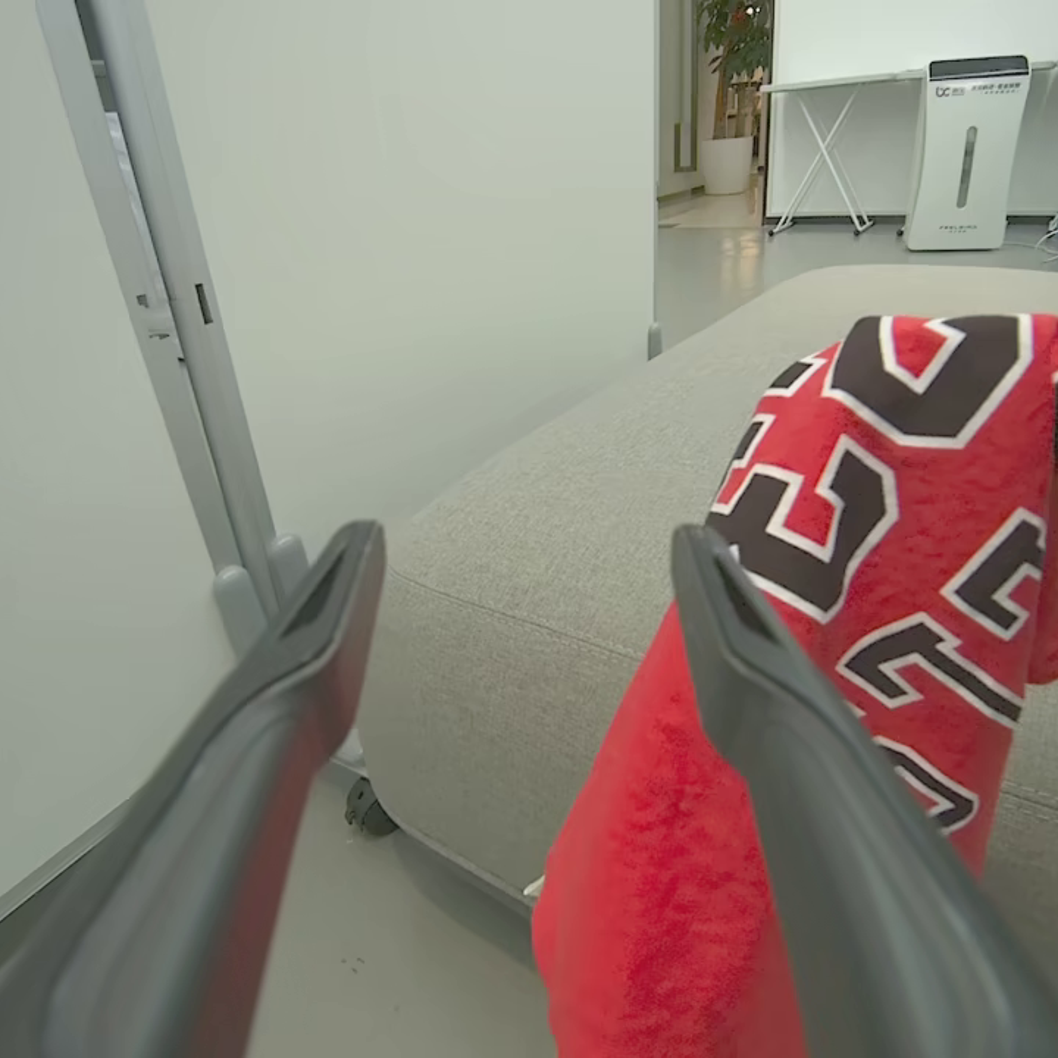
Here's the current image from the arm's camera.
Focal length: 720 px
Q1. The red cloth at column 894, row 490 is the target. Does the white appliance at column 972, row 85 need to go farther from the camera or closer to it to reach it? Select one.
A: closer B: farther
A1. A

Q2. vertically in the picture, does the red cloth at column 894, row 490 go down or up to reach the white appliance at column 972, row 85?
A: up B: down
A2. A

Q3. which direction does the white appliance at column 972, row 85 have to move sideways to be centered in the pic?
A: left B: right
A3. A

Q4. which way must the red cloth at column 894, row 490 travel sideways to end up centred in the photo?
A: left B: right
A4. A

